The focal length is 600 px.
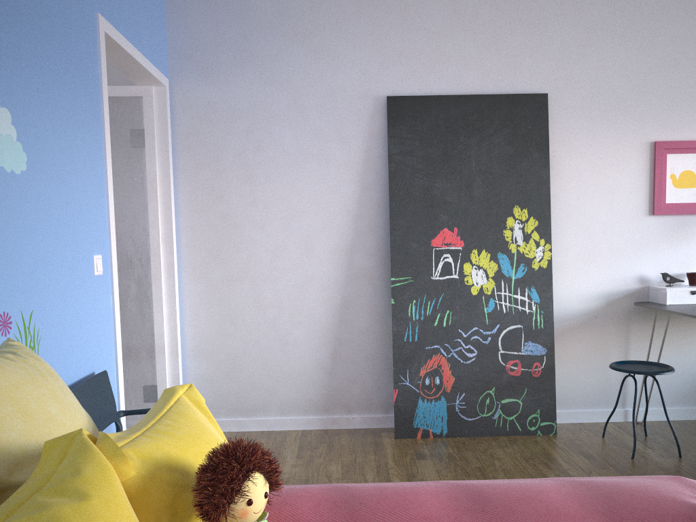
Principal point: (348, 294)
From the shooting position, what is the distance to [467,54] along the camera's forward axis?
3.57 meters

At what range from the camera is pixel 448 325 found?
354 centimetres

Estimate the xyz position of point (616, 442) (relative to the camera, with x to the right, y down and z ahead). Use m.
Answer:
(1.51, 0.84, 3.40)

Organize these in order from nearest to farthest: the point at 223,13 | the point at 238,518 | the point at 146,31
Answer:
the point at 238,518 → the point at 146,31 → the point at 223,13

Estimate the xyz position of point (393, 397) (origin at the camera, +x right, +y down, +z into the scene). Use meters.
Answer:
(0.27, 0.61, 3.54)

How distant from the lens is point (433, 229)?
3.55 metres

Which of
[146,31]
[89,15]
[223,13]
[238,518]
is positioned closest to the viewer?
[238,518]

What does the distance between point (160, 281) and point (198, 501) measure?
2581 millimetres

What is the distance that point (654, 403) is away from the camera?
3.78m

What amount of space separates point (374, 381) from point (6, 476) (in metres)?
2.74

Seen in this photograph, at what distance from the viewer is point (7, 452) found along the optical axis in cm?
113

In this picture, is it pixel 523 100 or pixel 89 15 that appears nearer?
pixel 89 15

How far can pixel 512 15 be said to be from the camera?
356 centimetres

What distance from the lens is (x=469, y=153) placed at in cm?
356

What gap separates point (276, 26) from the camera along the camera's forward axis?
11.6 ft

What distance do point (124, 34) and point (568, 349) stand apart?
3018 millimetres

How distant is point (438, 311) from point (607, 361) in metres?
1.15

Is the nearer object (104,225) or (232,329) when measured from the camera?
(104,225)

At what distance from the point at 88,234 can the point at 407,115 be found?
1.99m

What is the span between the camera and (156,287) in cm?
354

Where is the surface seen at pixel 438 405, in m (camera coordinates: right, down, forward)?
(0.53, 0.65, 3.54)

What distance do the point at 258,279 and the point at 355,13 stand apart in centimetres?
167

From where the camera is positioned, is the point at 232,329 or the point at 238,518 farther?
the point at 232,329
